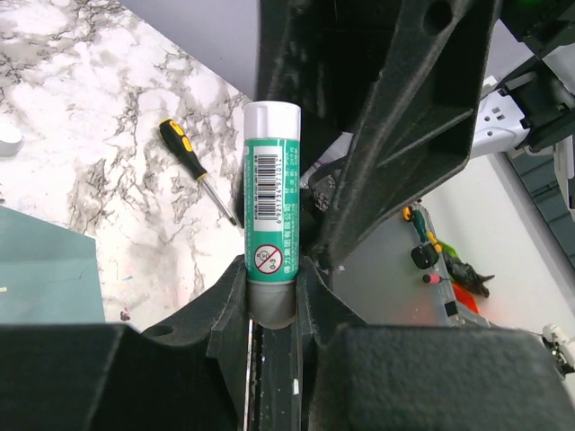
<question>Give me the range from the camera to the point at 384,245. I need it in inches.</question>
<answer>approximately 29 inches</answer>
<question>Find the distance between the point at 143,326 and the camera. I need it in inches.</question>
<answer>approximately 13 inches</answer>
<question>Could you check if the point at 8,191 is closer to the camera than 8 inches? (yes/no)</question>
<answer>no</answer>
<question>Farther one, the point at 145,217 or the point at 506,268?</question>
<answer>the point at 506,268</answer>
